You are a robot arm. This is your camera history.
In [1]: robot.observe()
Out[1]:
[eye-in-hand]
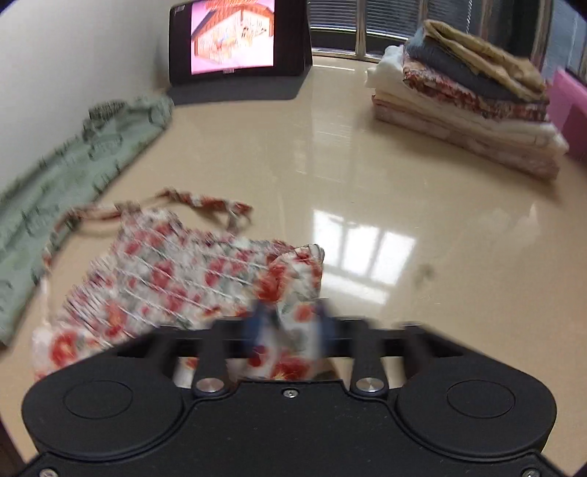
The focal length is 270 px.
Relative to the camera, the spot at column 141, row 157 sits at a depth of 12.5 inches.
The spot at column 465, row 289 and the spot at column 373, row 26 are 22.0 inches apart.
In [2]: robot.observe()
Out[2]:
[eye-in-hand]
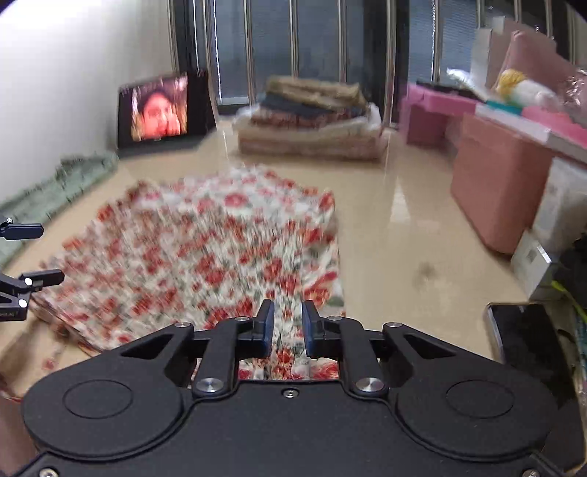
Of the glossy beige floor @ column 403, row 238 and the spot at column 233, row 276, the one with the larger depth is the glossy beige floor @ column 403, row 238.
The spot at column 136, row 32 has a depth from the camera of 23.8 inches.
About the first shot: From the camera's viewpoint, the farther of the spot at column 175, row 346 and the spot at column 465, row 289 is the spot at column 465, row 289.
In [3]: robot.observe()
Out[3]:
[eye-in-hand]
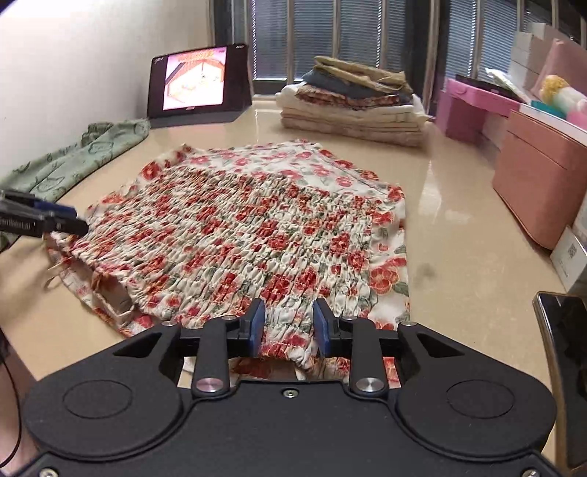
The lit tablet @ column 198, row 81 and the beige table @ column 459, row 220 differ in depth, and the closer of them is the beige table.
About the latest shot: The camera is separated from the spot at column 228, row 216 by 9.9 inches.
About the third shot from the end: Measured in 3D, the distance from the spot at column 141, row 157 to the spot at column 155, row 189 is 3.5 inches.
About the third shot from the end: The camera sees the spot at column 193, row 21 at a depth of 15.2 inches.
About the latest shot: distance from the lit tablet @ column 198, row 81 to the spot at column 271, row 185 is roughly 20.5 inches
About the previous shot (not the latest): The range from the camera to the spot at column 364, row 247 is 10.6 inches.
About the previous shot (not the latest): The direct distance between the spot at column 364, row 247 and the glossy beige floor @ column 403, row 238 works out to 2.0 inches.
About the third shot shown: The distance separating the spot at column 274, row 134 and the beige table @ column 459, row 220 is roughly 13.5 inches.
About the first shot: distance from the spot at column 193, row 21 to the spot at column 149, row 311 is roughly 21.1 inches
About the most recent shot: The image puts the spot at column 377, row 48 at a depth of 23.5 inches.
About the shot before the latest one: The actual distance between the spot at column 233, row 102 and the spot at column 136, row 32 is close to 18.0 inches.
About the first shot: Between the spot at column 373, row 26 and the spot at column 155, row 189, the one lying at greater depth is the spot at column 373, row 26.
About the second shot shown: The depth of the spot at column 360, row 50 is 24.2 inches.
